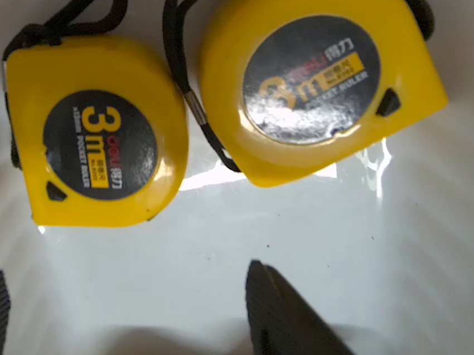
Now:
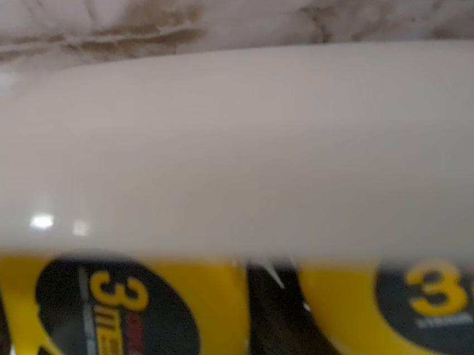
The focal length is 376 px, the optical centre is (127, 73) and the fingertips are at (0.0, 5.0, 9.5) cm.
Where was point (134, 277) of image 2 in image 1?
[110, 105]
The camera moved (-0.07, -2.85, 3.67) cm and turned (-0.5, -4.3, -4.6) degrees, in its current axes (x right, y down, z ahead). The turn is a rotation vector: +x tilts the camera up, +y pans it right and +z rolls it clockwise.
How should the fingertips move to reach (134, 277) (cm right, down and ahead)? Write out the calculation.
Same point in image 1: (110, 105)
Lens distortion: small
With the camera's turn undone = (110, 105) rotated by (0.5, 4.3, 4.6) degrees = (136, 101)
Shift in y = 101 − 277 = -176 px
Pixels from centre = 101 − 73 = 28 px
Depth = (focal length × move down − pixels from centre × move ahead) ÷ shift = (376 × (-2.85) − 28 × 3.67) ÷ (-176) = (-1071.6 − 102.76) ÷ (-176) = -1174.36 ÷ (-176) = 6.7 cm
Right of the camera ≈ 0.1 cm
Down from the camera ≈ 3.4 cm
From the fingertips = (right, down, depth) − fingertips = (0.1, 3.4, 6.7) − (0.0, 5.0, 9.5) = (0.1, -1.6, -2.8) cm
Between the fingers? no
